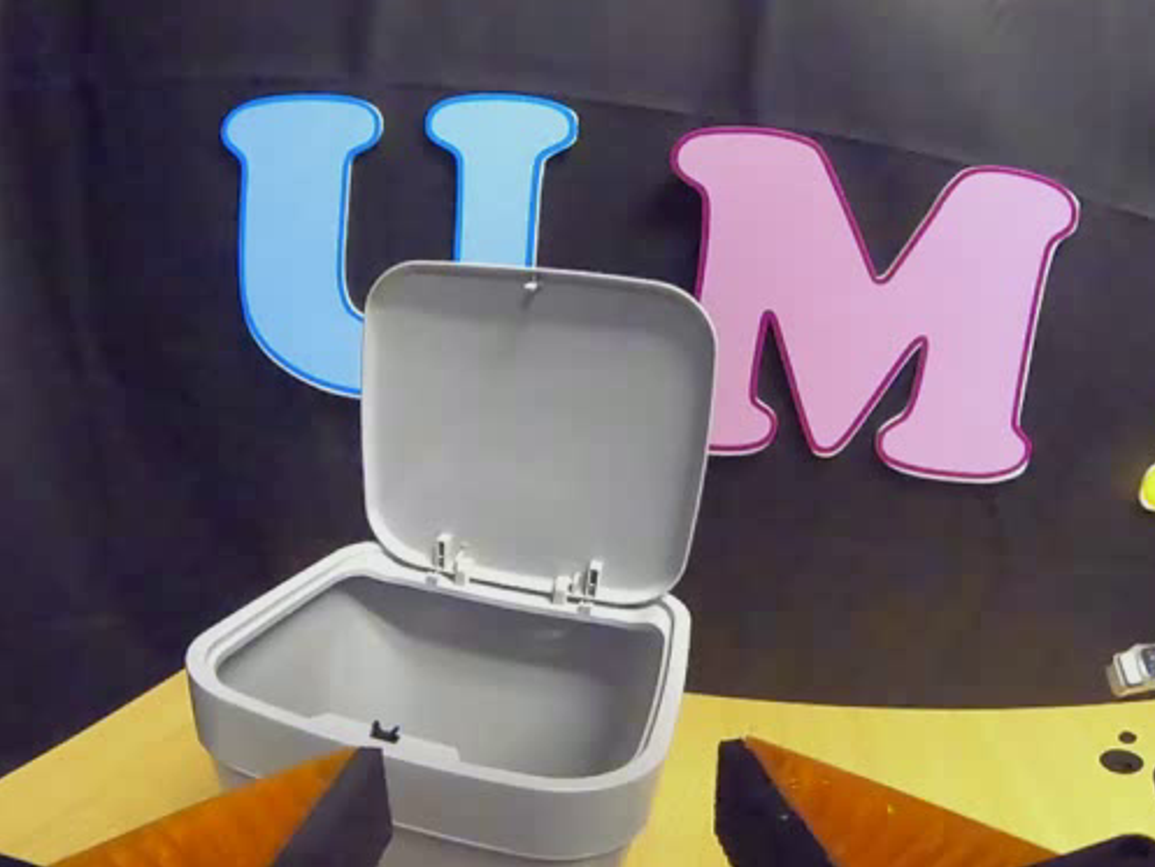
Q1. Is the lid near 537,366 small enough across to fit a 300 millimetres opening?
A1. Yes.

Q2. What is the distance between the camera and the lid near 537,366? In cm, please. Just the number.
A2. 38.6

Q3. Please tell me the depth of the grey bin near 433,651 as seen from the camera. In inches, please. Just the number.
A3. 17.9

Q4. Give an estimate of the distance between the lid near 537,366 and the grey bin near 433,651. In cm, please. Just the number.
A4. 23.0

